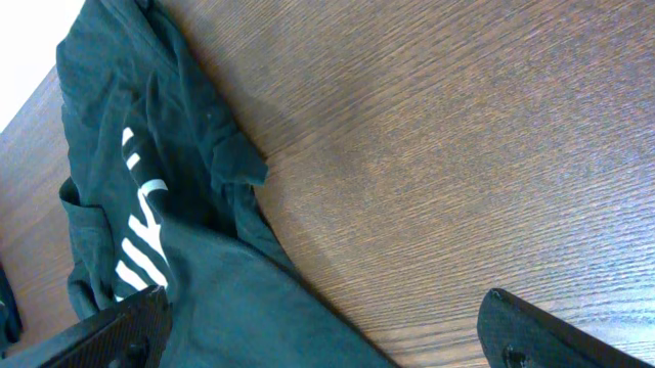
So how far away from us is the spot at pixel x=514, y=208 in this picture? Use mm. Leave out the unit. 194
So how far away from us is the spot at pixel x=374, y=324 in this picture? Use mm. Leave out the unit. 241
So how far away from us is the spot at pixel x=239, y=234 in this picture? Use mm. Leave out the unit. 269
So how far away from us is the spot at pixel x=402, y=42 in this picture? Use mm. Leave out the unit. 215
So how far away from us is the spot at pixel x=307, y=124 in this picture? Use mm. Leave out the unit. 252
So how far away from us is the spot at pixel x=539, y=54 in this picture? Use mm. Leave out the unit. 181
